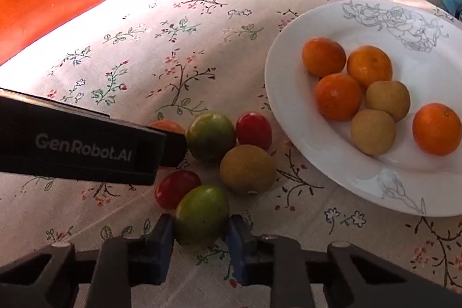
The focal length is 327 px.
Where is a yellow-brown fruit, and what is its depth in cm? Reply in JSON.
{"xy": [248, 169], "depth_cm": 16.9}
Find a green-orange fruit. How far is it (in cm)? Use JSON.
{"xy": [210, 136], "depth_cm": 18.3}
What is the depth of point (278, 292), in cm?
6.6
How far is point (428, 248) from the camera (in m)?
0.14
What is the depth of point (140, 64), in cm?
27.5
